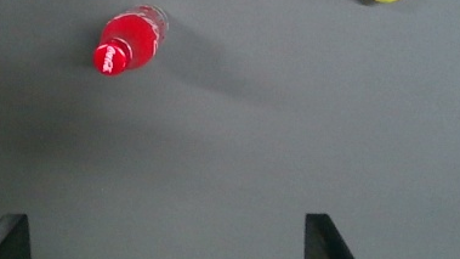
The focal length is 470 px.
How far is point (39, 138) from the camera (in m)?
0.585
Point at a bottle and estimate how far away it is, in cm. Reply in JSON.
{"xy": [132, 37], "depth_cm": 39.7}
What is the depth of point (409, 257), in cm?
59.0
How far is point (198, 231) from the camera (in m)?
0.599
